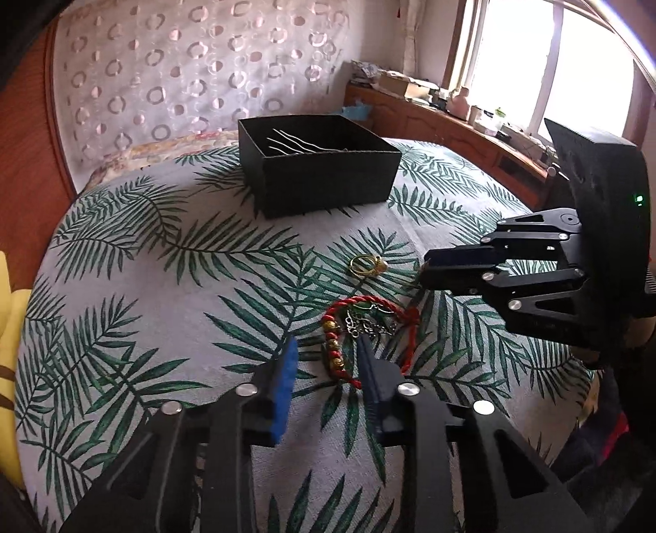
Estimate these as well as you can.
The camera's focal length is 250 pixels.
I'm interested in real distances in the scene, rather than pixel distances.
**Question:** Tell me how far it is between pixel (485, 271) and pixel (365, 388). Don't use digits.
**Answer:** Four inches

**Question:** Which has the larger depth value, pixel (243, 351) or pixel (505, 102)?
**Answer:** Pixel (505, 102)

**Question:** So which is further, pixel (294, 403) or pixel (365, 388)?
**Answer:** Pixel (294, 403)

**Question:** What distance separates pixel (128, 152) from the camera? Don't use digits.
**Answer:** Thirty-three inches

